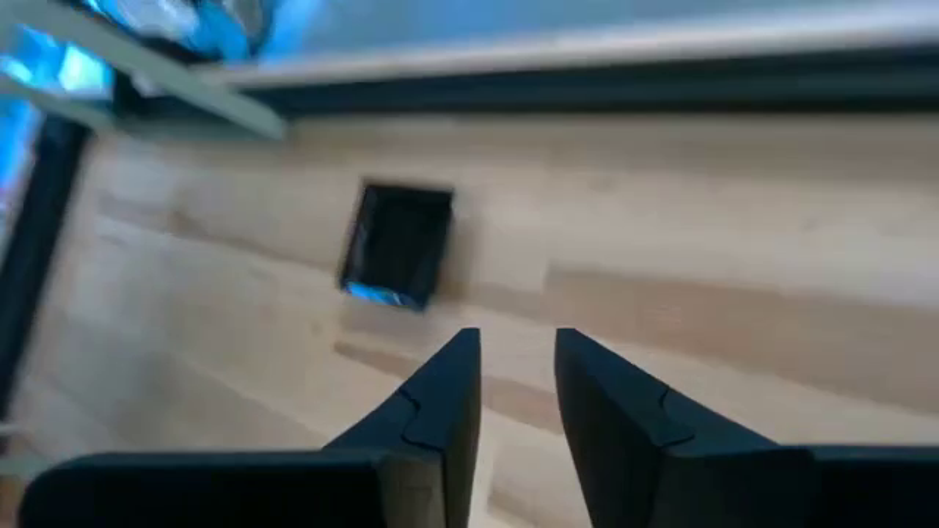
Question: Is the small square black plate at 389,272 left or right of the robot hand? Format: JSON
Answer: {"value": "left"}

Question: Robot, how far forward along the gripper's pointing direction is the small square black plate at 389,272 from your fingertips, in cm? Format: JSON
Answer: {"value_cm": 13.7}

